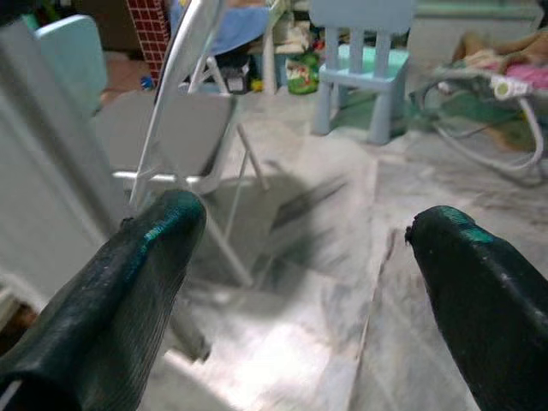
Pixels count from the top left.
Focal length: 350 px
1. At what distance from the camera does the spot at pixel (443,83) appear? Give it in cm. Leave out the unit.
137.2
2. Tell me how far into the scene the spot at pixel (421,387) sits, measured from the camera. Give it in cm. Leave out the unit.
77.9
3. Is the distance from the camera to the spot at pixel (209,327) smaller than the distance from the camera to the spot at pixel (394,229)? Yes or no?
Yes
